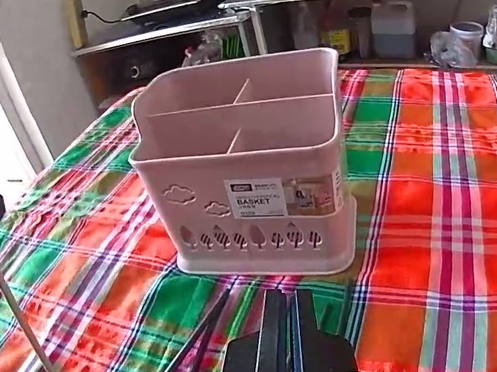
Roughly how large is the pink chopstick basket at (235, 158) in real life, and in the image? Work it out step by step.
Actual span ≈ 17.1 cm
Edges: (228, 61), (254, 274)
Span in the image = √((254 - 228)² + (274 - 61)²) = 215 px
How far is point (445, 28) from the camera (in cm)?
138.8
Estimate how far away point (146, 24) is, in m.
1.290
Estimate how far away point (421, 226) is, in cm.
32.4
